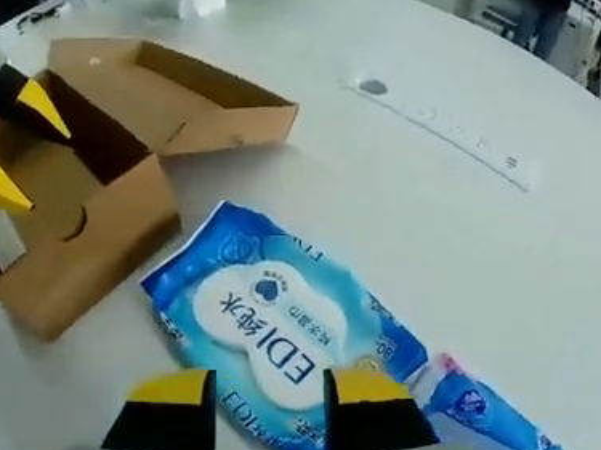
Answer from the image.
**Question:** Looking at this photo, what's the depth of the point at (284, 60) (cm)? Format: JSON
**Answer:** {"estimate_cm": 47.4}

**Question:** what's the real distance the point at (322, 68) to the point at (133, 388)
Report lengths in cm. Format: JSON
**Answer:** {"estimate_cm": 46.5}

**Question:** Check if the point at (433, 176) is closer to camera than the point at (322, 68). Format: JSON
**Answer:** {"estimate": true}

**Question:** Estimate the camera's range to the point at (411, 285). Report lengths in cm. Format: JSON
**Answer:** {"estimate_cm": 26.3}

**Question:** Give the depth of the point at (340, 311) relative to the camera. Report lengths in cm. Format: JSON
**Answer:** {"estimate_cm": 21.1}

